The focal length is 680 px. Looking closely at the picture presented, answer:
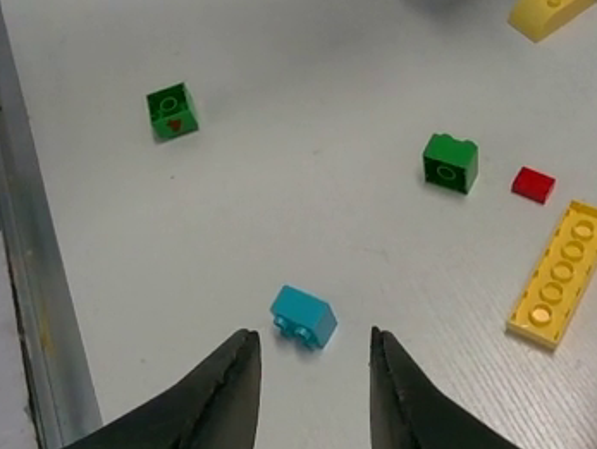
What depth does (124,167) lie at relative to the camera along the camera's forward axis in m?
0.535

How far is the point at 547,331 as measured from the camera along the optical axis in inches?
15.12

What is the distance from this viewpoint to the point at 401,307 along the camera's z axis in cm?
42.1

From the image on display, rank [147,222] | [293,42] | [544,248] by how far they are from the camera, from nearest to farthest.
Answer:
1. [544,248]
2. [147,222]
3. [293,42]

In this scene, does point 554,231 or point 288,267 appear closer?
point 554,231

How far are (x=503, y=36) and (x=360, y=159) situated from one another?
152 mm

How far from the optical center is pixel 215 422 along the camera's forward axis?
0.098 metres

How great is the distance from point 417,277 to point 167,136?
0.231 meters

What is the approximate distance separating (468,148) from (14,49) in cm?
43.6

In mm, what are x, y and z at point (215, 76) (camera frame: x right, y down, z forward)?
(-66, -120, 565)

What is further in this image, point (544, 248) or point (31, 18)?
point (31, 18)

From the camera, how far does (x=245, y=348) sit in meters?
0.133

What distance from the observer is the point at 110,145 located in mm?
550

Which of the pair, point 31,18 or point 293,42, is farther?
point 31,18

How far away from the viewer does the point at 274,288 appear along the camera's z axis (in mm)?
449

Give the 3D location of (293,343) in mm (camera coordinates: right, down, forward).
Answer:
(-3, 75, 425)

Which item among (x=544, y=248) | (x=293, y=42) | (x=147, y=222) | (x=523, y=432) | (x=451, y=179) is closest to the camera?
(x=523, y=432)

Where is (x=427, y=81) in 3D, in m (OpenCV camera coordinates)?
(0.098, -0.107, 0.512)

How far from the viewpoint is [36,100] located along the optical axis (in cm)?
59.8

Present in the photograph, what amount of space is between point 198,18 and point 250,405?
1.715 feet

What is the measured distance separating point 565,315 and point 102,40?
0.458m

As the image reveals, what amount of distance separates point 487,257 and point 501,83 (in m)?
0.146

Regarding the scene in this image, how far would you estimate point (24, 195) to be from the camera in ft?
1.800
